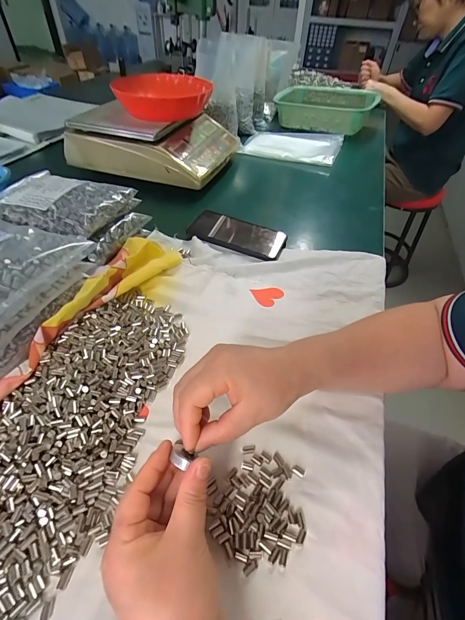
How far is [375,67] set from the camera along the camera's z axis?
1168 millimetres

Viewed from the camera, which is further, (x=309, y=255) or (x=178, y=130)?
(x=178, y=130)

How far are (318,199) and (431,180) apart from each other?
0.914 meters

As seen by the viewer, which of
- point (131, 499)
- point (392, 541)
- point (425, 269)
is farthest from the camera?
point (425, 269)

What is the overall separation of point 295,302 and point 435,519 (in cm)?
28.5

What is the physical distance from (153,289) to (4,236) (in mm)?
179

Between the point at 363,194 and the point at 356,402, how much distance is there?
53.6 centimetres

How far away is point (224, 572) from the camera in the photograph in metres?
0.232

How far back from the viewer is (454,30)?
965 millimetres

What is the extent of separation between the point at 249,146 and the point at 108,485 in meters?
0.853

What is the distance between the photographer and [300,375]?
0.812 feet

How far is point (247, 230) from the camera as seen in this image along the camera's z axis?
0.538 metres

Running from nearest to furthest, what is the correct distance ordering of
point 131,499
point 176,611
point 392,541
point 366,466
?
point 176,611, point 131,499, point 366,466, point 392,541

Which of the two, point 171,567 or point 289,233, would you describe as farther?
point 289,233

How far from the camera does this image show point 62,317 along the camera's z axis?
354mm

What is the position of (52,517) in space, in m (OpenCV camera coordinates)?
(-0.143, 0.165, 0.246)

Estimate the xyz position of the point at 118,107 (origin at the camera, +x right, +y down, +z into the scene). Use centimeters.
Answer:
(-24.1, -42.9, 65.5)

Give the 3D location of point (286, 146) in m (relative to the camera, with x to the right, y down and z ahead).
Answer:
(0.145, -0.437, 0.829)

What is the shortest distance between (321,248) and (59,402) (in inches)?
17.27

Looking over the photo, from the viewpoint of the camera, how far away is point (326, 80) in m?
1.267

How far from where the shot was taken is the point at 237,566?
0.235 metres

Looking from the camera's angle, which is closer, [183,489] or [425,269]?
[183,489]

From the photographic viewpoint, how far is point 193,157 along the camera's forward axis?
653 millimetres
